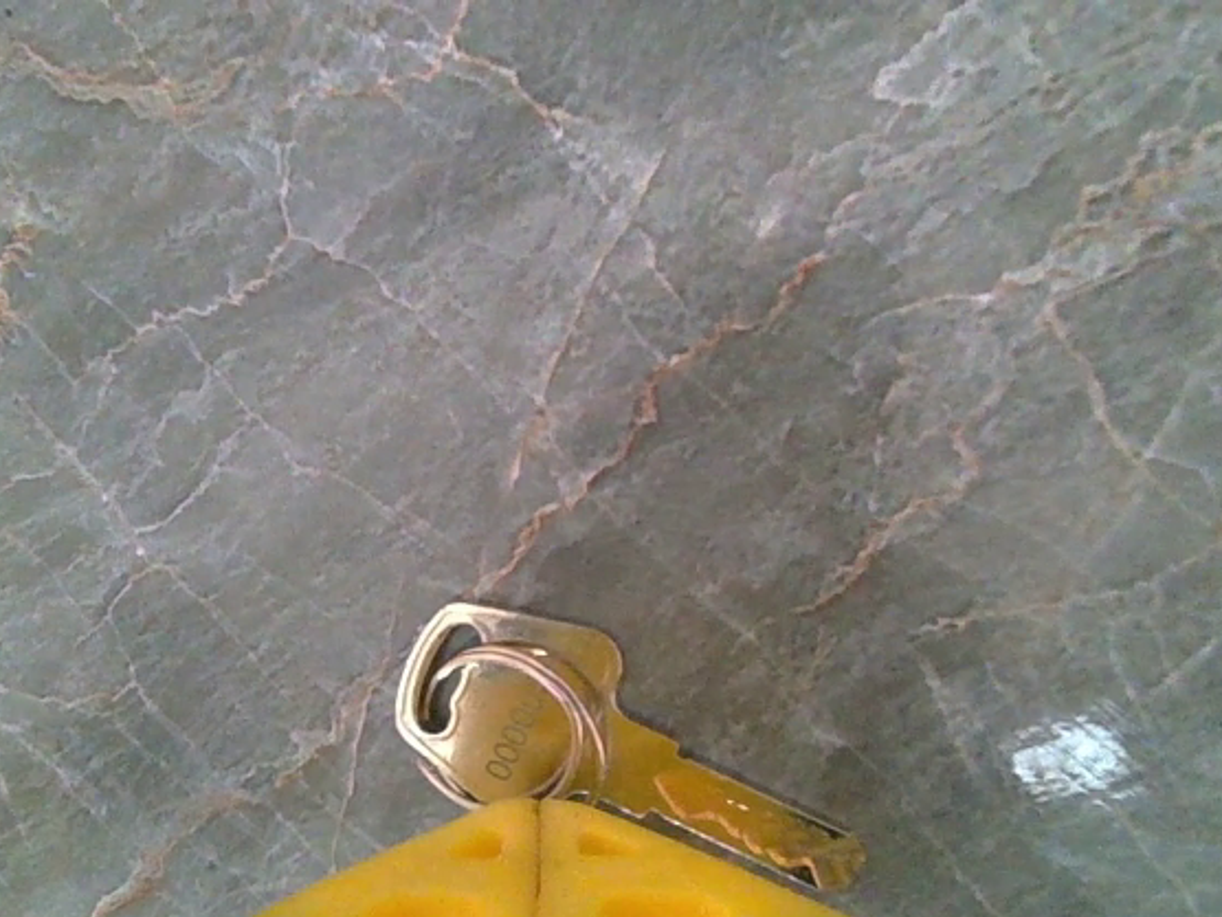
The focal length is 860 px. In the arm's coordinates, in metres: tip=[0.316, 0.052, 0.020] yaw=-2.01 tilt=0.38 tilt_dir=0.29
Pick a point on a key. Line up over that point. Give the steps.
Key: pixel (537, 671)
Going straight down, the gripper lands at: (558, 818)
Error right in the image ≈ -0.002 m
Error up in the image ≈ 0.019 m
Image right, in the arm's axes = (cos(yaw), sin(yaw)) = (cos(-2.01), sin(-2.01)) = (-0.425, -0.905)
Image up, in the arm's axes = (-sin(yaw), cos(yaw)) = (0.905, -0.425)
Move = error right × image right + error up × image up = -0.002 × (-0.425, -0.905) + 0.019 × (0.905, -0.425) = (0.018, -0.006) m
Goal = tip + move = (0.316, 0.052) + (0.018, -0.006) = (0.334, 0.046) m
Length of the move = √(0.018² + (-0.006)²) = 0.019 m
Lined up already (within 0.02 m)? 0.019 < 0.02, so yes
